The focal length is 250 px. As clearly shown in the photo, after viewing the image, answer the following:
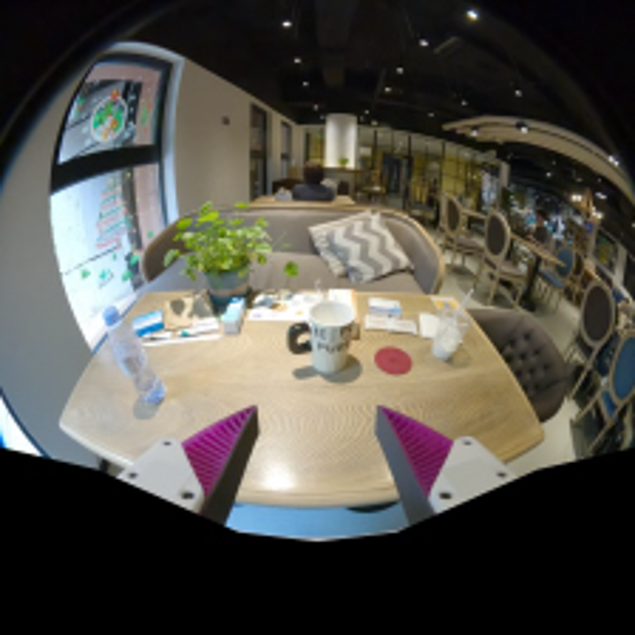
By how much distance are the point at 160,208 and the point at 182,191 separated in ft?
0.815

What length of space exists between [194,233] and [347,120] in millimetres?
5180

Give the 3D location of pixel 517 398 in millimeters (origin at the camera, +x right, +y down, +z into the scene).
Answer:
(484, 201, 427)

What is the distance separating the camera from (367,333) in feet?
2.067

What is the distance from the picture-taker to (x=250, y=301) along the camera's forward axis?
0.732 metres

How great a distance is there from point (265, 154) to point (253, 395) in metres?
4.713

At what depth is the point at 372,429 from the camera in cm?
40.1

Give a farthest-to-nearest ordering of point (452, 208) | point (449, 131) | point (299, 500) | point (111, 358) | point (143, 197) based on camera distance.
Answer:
1. point (449, 131)
2. point (452, 208)
3. point (143, 197)
4. point (111, 358)
5. point (299, 500)

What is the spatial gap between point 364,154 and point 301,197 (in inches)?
174.78

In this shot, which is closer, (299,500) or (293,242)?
(299,500)

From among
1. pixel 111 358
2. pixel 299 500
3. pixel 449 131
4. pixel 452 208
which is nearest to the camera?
pixel 299 500

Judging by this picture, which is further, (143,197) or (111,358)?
(143,197)

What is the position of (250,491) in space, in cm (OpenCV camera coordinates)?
(-10.4, 26.7, 29.4)

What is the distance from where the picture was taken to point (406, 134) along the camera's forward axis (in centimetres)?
466.5

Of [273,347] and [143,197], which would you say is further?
[143,197]

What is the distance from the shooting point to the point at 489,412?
40.9 cm

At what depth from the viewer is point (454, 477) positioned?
6.7 centimetres

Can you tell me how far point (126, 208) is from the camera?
1.131 meters

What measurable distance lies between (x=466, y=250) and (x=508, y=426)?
2891 millimetres

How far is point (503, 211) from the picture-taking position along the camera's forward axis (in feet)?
14.884

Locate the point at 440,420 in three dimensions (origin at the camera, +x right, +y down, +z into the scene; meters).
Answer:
(0.235, 0.203, 0.406)

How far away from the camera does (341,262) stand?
1.412 metres

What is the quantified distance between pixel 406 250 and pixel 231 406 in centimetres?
139.4
